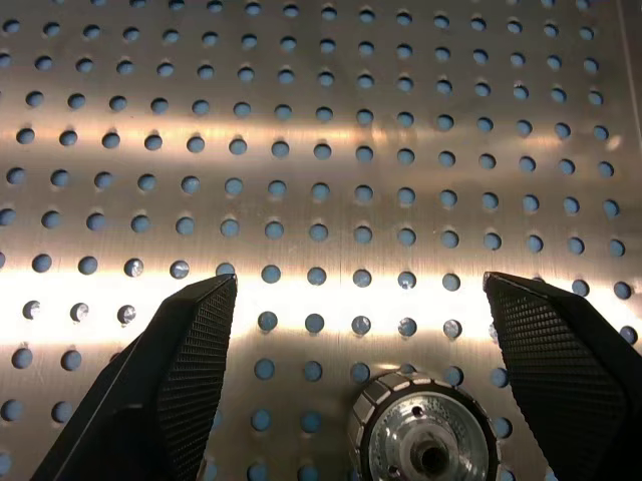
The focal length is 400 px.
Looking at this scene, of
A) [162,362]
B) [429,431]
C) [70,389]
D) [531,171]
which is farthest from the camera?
[531,171]

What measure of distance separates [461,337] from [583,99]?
13.2 centimetres

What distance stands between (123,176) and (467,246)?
148 mm

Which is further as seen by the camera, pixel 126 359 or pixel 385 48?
pixel 385 48

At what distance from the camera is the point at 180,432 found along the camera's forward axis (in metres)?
0.067

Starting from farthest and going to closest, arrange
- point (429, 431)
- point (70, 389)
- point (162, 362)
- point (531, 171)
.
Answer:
1. point (531, 171)
2. point (70, 389)
3. point (429, 431)
4. point (162, 362)

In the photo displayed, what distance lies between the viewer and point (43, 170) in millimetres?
165

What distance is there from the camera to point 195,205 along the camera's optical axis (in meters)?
0.165

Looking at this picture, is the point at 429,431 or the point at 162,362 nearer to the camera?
the point at 162,362

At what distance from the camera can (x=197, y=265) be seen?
0.159 meters

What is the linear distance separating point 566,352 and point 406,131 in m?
0.128

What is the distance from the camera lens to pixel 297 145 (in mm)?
175

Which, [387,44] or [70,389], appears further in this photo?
[387,44]

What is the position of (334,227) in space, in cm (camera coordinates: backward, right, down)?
(-16.6, 0.8, -0.5)

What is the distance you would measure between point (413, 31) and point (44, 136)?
176 mm

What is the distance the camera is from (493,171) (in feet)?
0.578

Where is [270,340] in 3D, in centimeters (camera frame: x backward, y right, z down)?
(-15.3, -1.7, 3.9)

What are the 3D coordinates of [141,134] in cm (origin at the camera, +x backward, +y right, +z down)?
(-17.3, -7.5, -4.6)

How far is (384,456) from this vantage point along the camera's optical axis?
11.7 centimetres

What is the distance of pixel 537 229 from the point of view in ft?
0.561

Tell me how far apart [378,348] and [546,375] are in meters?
0.081

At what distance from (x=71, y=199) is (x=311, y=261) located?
0.102 m

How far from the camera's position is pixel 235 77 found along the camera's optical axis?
182mm
